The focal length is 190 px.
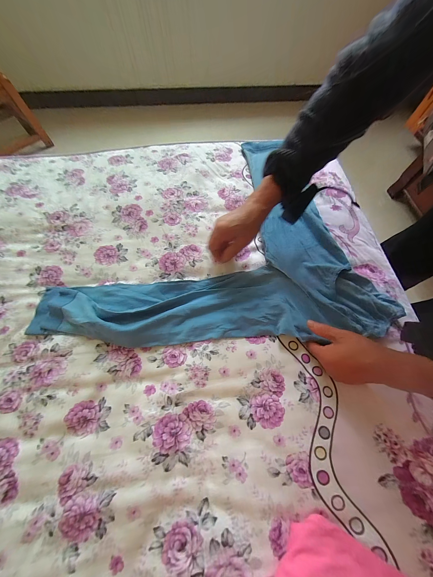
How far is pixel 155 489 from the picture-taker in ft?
0.82

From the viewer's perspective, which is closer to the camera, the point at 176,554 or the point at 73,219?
the point at 176,554

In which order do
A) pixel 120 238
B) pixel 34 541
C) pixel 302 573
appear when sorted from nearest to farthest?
pixel 302 573, pixel 34 541, pixel 120 238

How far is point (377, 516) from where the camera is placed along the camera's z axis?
243mm

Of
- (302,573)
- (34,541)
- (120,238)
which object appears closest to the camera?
(302,573)

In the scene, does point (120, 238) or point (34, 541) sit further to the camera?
point (120, 238)

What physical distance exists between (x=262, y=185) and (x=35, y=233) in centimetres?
49.2

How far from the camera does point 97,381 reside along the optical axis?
30.7 centimetres

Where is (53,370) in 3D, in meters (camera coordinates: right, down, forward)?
(-0.264, 0.133, 0.311)

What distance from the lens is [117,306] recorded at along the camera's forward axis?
1.159 ft

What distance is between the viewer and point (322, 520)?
9.44 inches

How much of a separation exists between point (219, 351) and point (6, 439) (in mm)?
334

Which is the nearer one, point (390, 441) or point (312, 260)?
point (390, 441)

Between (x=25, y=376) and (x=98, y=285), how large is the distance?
0.18 metres

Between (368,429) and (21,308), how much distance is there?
0.62m

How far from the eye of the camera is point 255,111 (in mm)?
2004

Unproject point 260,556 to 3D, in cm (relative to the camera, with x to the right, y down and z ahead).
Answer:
(5.3, 31.8, 22.7)

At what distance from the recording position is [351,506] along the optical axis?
247 millimetres

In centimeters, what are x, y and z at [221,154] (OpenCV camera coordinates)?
(1.3, -36.8, 52.6)

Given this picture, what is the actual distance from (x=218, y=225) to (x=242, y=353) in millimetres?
219

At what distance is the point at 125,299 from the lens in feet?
1.17

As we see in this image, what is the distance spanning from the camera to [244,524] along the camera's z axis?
0.786ft

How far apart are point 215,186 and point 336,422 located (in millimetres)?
517
